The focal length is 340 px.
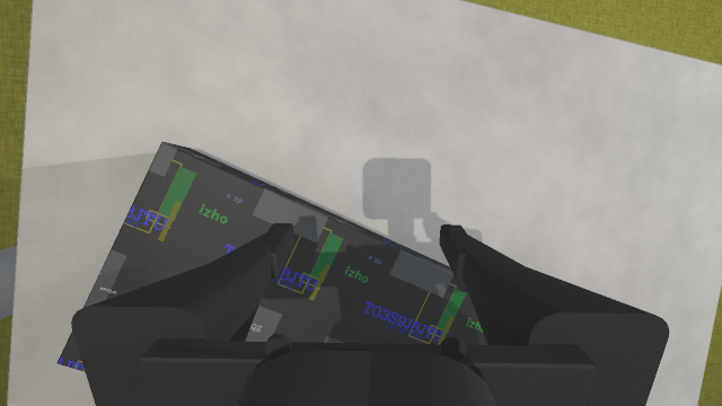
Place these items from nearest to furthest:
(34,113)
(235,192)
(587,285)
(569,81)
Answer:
(235,192)
(34,113)
(569,81)
(587,285)

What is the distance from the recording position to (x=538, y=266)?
295mm

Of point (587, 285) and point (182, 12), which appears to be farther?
point (587, 285)

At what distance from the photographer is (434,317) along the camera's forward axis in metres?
0.225

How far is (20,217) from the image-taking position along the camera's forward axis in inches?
8.65

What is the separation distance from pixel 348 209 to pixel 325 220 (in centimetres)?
5.5

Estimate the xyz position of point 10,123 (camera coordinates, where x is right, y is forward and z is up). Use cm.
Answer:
(-96.1, 92.1, 21.8)

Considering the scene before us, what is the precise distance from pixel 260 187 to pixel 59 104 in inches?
5.87

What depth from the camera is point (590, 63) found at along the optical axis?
287 mm

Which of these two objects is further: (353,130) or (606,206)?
(606,206)

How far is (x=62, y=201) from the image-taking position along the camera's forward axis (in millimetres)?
223

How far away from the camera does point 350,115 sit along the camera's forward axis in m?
0.253

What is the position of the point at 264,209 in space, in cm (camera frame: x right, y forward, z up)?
(-5.7, 19.8, -0.4)

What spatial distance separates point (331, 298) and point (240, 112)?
5.67 inches

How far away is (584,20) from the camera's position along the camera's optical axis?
3.989 feet

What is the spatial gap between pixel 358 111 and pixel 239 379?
0.707ft

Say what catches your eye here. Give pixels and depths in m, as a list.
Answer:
- box (316, 276): 0.208 m

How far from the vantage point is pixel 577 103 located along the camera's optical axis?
288mm
